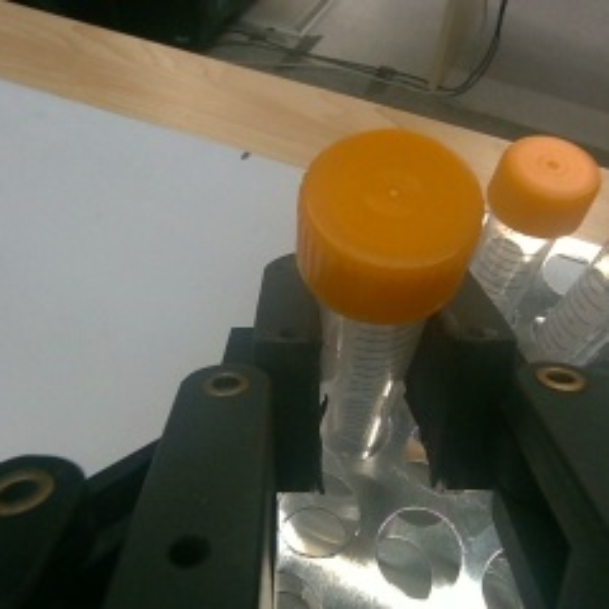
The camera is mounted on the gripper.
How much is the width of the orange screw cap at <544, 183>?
0.020 m
